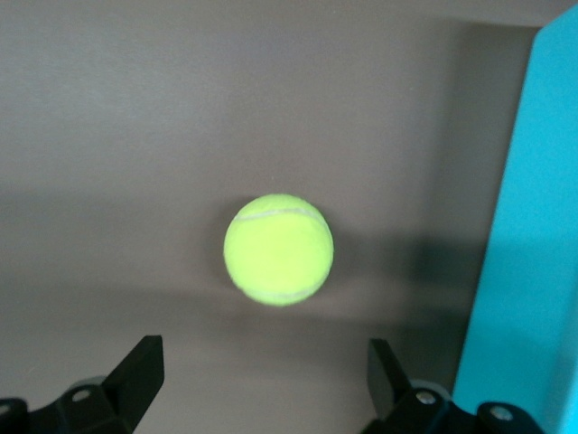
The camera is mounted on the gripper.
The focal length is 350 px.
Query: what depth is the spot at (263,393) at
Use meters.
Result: 0.263m
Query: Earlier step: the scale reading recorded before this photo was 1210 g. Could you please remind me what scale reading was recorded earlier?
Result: 1210 g
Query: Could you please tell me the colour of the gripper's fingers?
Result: The gripper's fingers are black.
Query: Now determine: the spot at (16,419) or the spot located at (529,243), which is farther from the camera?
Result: the spot located at (529,243)
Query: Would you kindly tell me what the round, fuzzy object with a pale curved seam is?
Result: It is a tennis ball.
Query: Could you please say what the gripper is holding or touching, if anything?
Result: Nothing
